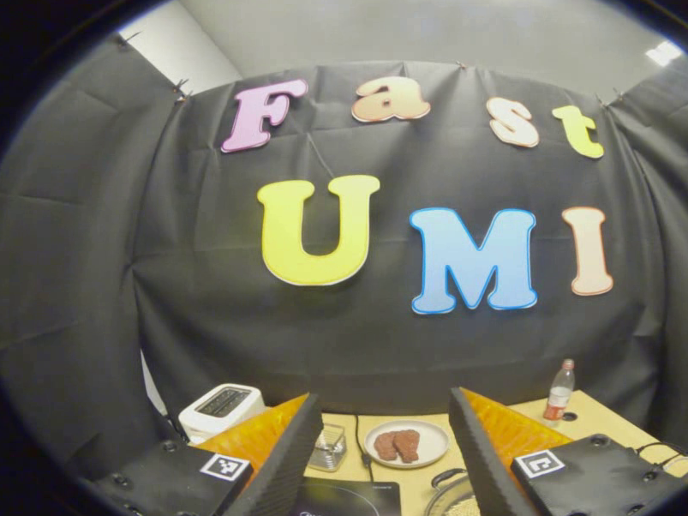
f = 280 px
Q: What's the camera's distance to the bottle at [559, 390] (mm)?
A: About 457 mm from the camera.
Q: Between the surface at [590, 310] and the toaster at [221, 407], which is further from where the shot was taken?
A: I'd go with the surface at [590, 310].
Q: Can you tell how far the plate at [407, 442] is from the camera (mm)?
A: Looks like 525 mm.
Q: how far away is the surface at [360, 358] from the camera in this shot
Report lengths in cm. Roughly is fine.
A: It's about 72 cm away.
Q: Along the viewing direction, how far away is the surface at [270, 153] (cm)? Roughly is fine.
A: Around 80 cm.
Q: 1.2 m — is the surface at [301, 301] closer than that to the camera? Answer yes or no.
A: yes
